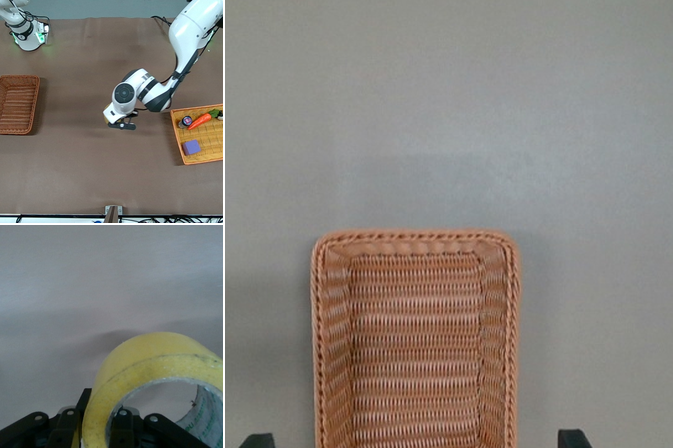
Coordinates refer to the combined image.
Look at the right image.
Relative to my gripper, is the basket at (318, 363) on the left or the right? Reply in plain English. -> To grasp the basket at (318, 363), the jaws have to slide left.
